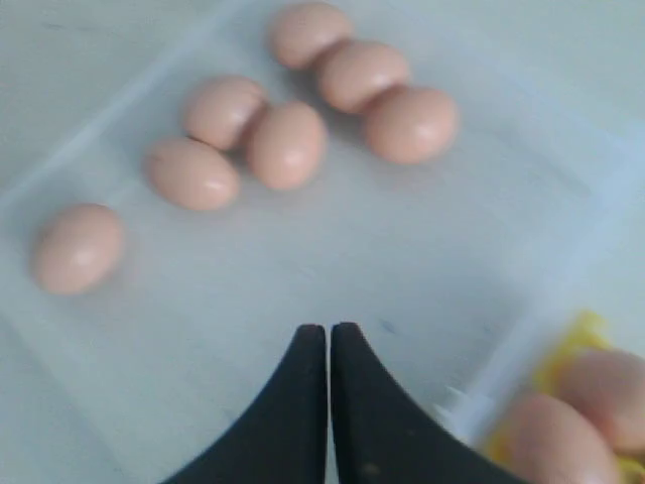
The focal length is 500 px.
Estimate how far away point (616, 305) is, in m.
0.29
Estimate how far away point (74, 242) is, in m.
0.27
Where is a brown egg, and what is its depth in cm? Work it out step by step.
Position in the image: (79, 247)
Opposite edges: (51, 223), (104, 276)
Span in the image = sqrt((104 - 51)**2 + (276 - 223)**2) = 75 px
Actual span ~ 4.3 cm
Distance from the camera = focal length * actual span / span in the image = 500 * 4.3 / 75 = 28.7 cm
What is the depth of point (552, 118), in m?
0.34
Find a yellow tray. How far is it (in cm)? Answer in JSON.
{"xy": [583, 337], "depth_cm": 26.8}
